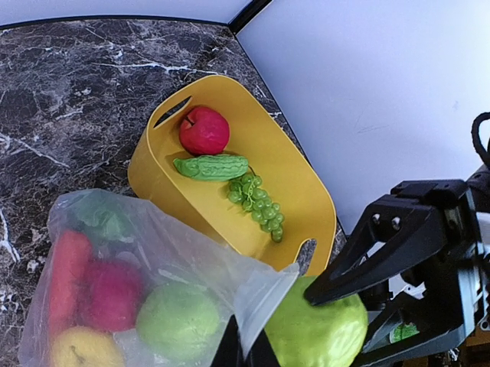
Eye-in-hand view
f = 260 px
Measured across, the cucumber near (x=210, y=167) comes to 4 cm.
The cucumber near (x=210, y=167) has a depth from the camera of 39 cm.
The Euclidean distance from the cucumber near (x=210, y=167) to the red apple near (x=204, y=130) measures 6 cm.
